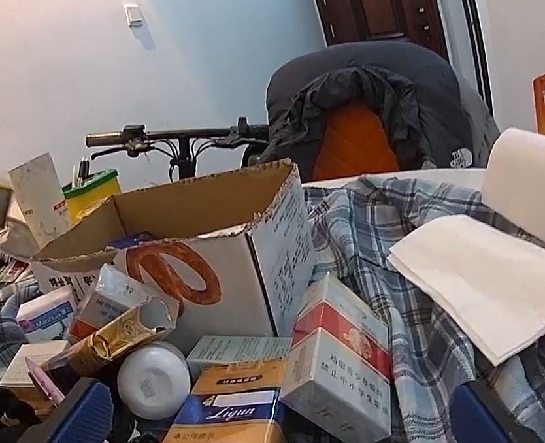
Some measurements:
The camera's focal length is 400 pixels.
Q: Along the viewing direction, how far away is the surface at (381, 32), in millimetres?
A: roughly 3663 millimetres
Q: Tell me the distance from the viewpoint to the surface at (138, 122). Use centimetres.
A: roughly 139.1 centimetres
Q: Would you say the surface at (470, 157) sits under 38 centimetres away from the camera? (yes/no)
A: no
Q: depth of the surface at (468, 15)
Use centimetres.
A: roughly 247.7 centimetres
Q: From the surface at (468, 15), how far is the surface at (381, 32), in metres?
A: roughly 1.286 metres
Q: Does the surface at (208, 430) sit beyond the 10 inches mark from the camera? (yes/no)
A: no
